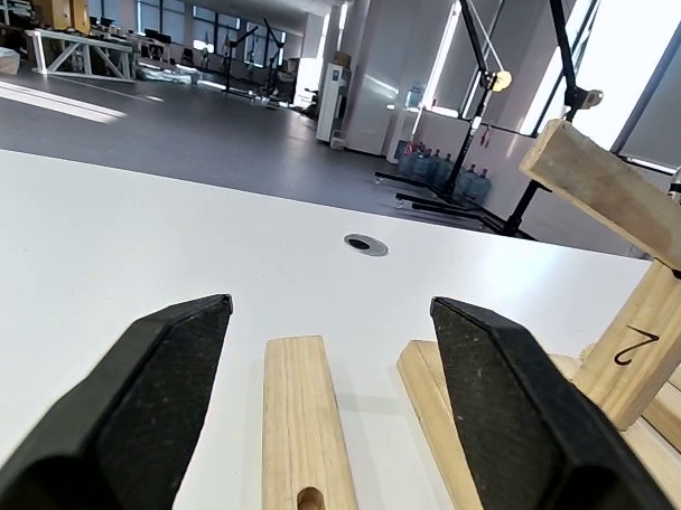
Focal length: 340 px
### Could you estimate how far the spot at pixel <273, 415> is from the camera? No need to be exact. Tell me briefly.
About 16 cm from the camera.

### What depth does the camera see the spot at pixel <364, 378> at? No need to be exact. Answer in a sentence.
It's about 22 cm away.

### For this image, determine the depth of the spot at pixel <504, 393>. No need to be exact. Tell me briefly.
6 cm or so.

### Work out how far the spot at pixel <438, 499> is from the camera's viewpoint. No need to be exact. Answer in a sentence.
That's 16 cm.

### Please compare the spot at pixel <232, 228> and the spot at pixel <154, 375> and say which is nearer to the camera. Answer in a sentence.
That would be the spot at pixel <154, 375>.

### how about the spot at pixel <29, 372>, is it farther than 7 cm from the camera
Yes.

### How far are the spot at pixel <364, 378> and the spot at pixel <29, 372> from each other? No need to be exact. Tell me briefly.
About 18 cm, straight-line.

